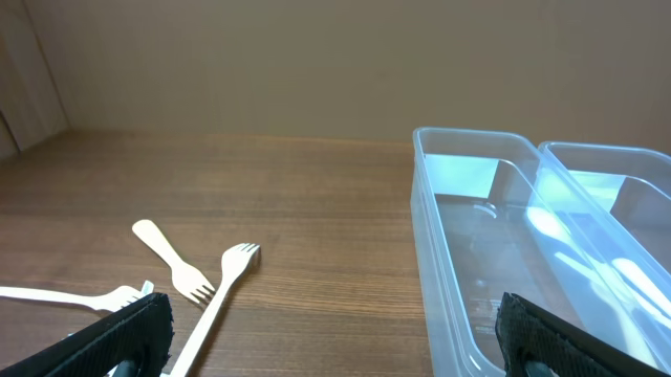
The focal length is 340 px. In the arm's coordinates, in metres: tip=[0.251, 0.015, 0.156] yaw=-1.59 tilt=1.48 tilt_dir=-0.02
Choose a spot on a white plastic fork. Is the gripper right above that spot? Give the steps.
White plastic fork: pixel (192, 284)
Where the gripper would land: below the picture
Gap right in the picture ≈ -0.128 m
Gap up in the picture ≈ 0.157 m
Picture right, in the arm's axes = (cos(yaw), sin(yaw)) = (cos(-1.59), sin(-1.59)) = (-0.019, -1.000)
Picture up, in the arm's axes = (-sin(yaw), cos(yaw)) = (1.000, -0.019)
Move = gap right * picture right + gap up * picture up = -0.128 * (-0.019, -1.000) + 0.157 * (1.000, -0.019) = (0.159, 0.125) m
Goal = tip + move = (0.251, 0.015) + (0.159, 0.125) = (0.410, 0.140) m
Length of the move = sqrt(0.159^2 + 0.125^2) = 0.202 m
Lined up (within 0.02 m)? 0.202 >= 0.02, so no
